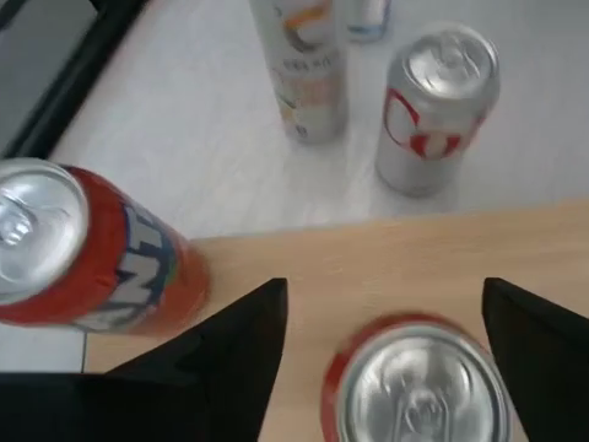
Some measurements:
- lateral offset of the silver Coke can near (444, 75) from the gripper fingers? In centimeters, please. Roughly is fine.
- Right 4 centimeters.
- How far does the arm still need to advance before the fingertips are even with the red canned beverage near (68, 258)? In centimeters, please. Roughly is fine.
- 3 centimeters.
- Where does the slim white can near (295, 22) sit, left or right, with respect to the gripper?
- Left.
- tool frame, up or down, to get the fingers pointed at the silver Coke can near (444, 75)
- Up.
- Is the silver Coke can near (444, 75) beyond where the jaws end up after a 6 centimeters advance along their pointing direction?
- Yes.
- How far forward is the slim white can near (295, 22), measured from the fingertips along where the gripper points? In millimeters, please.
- 143 millimeters.
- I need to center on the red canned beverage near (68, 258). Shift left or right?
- Left.
